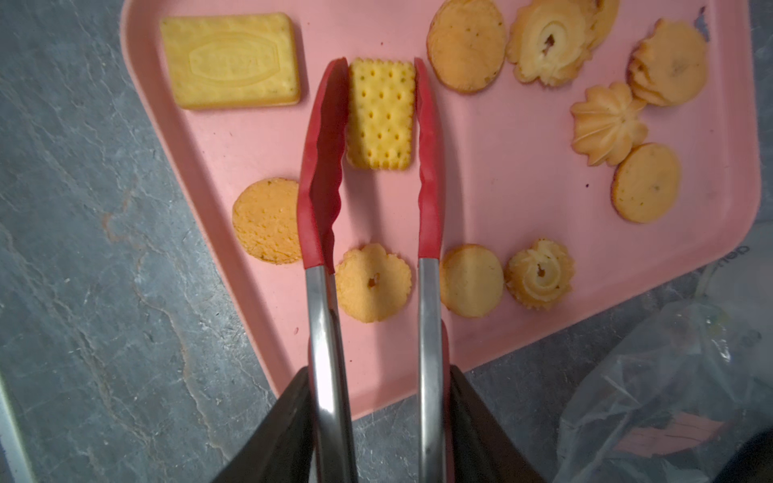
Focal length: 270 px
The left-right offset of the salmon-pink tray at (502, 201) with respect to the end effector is 2.7 inches to the right.
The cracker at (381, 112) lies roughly 4.2 inches from the fingertips.
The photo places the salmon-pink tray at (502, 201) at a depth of 6.1 inches.
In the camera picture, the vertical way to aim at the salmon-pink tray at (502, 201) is up.
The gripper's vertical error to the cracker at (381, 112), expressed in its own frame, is 3.1 inches up.
